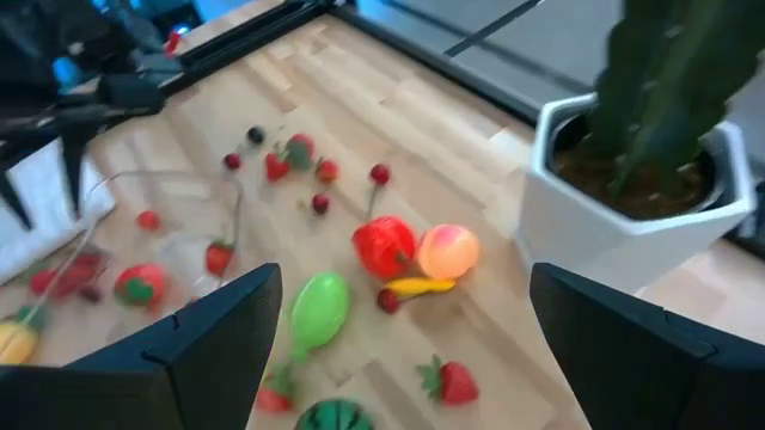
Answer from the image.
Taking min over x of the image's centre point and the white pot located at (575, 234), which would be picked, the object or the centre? the centre
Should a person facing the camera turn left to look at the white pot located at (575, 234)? yes
